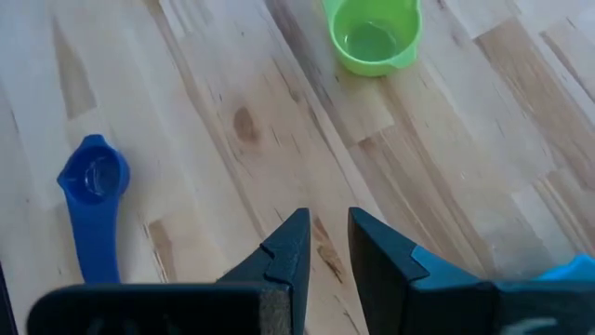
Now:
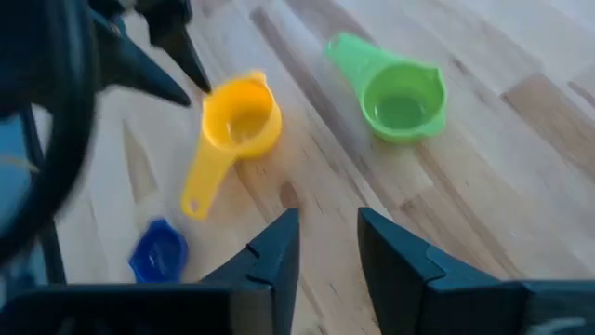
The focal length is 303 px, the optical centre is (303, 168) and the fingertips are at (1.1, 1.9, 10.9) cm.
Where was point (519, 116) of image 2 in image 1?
[488, 62]
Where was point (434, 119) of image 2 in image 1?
[405, 53]
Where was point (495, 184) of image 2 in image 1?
[454, 128]
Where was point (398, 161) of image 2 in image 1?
[361, 95]
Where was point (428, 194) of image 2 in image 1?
[388, 133]
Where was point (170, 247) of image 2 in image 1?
[108, 168]
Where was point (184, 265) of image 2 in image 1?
[124, 188]
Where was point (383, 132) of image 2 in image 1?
[351, 63]
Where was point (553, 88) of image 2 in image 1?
[525, 37]
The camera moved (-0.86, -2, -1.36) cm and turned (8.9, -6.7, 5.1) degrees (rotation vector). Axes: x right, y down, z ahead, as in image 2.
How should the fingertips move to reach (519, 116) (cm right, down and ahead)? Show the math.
In image 1: (488, 62)
Lens distortion: small
With the camera's turn undone = (488, 62) rotated by (-8.9, 6.7, -5.1) degrees = (521, 88)
Parallax in y = 88 - 116 = -28 px
Pixels from centre = 88 - 168 = -80 px
Depth = (focal length * move down - pixels from centre * move ahead) / parallax = (303 * (-2) - (-80) * (-1.36)) / (-28) = (-606 - 108.8) / (-28) = -714.8 / (-28) = 25.5 cm
Right of the camera: about 18.4 cm
Down from the camera: about -4.4 cm
From the fingertips = (right, down, depth) - fingertips = (18.4, -4.4, 25.5) - (1.1, 1.9, 10.9) = (17.3, -6.3, 14.6) cm
Is that point where the fingertips would close? no
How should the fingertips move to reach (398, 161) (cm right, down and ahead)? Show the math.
In image 1: (361, 95)
Lens distortion: small
With the camera's turn undone = (361, 95) rotated by (-8.9, 6.7, -5.1) degrees = (392, 136)
Parallax in y = 136 - 161 = -25 px
Pixels from centre = 136 - 168 = -32 px
Depth = (focal length * move down - pixels from centre * move ahead) / parallax = (303 * (-2) - (-32) * (-1.36)) / (-25) = (-606 - 43.52) / (-25) = -649.52 / (-25) = 26.0 cm
Right of the camera = (x - centre x) * depth / focal length = (398 - 303) * 26.0 / 303 = 8.2 cm
Down from the camera = (y - centre y) * depth / focal length = (161 - 168) * 26.0 / 303 = -0.6 cm
From the fingertips = (right, down, depth) - fingertips = (8.2, -0.6, 26.0) - (1.1, 1.9, 10.9) = (7.1, -2.5, 15.1) cm
Is that point where the fingertips would close? no
